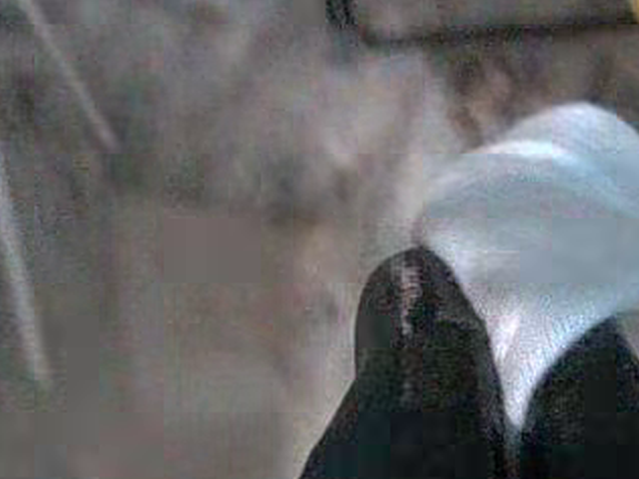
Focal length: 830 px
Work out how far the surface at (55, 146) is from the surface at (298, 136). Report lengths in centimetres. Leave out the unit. 32.2
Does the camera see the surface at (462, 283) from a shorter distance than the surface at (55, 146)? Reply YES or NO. YES
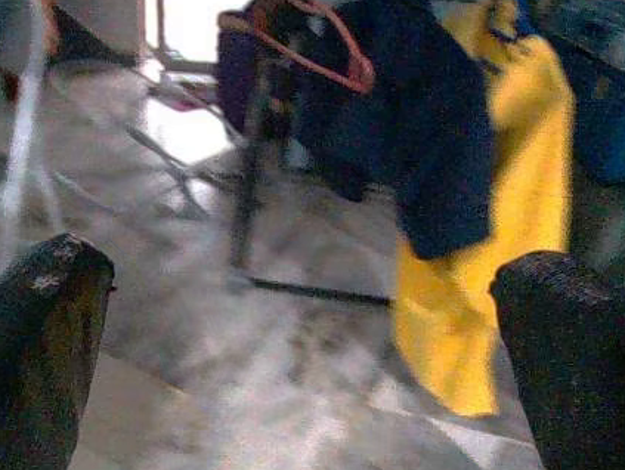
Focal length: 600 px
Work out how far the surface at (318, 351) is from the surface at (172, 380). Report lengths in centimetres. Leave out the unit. 29.6
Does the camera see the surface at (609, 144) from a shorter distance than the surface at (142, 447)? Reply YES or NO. NO
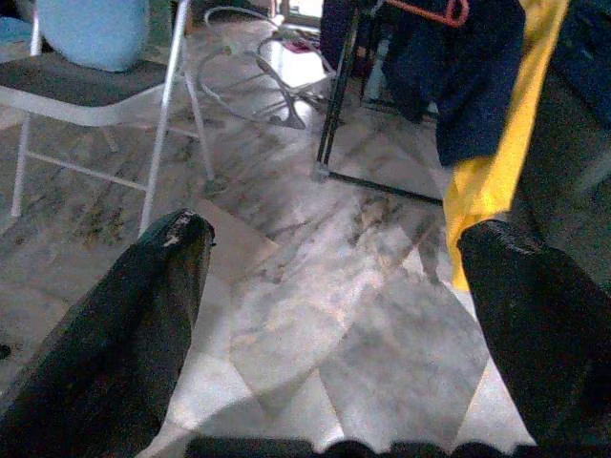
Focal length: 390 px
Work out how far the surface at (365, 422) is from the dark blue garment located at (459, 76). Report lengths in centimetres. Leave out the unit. 63.6
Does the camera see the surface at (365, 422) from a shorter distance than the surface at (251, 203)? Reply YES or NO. YES
